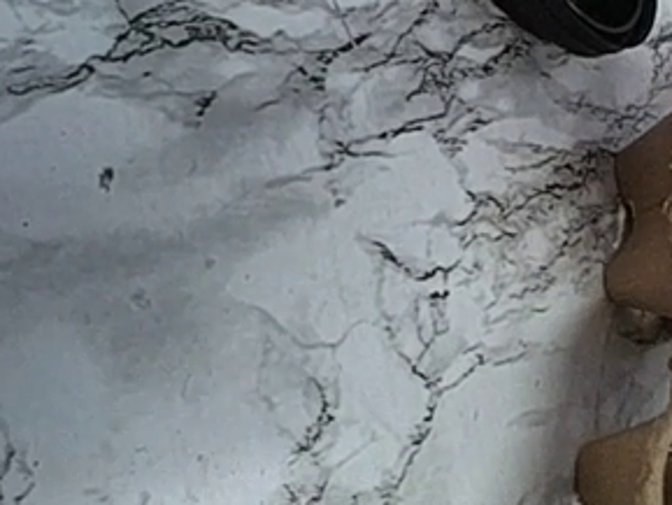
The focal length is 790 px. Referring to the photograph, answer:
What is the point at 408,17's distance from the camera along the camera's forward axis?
0.750ft

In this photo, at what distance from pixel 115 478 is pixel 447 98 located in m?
0.144

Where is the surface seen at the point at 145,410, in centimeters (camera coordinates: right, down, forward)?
(-4.2, 3.5, 16.8)

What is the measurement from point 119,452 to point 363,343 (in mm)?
70

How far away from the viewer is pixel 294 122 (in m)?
0.200

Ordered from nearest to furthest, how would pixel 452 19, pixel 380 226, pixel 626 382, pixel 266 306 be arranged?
pixel 266 306
pixel 380 226
pixel 452 19
pixel 626 382

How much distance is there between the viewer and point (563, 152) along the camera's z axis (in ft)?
0.860

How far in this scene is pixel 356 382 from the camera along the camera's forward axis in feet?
0.661

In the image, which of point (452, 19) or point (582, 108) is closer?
point (452, 19)

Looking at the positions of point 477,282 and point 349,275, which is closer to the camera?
point 349,275

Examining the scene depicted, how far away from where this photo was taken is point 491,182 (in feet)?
0.784

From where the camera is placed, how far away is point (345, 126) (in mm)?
209

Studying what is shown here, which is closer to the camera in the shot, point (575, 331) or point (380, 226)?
point (380, 226)

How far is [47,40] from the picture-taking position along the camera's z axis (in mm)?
164

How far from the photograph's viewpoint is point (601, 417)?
25.7 centimetres

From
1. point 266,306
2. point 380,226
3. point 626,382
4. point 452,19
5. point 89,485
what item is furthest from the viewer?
point 626,382

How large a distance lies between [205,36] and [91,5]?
30 mm

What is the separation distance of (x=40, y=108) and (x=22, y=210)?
0.077ft

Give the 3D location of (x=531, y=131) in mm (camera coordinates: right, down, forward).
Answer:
(65, -39, 253)

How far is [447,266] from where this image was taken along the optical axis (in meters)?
0.224

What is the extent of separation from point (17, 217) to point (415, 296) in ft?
0.355

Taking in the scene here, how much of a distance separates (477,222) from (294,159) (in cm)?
6.5

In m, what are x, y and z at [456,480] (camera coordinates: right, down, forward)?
(0.035, 0.065, 0.216)
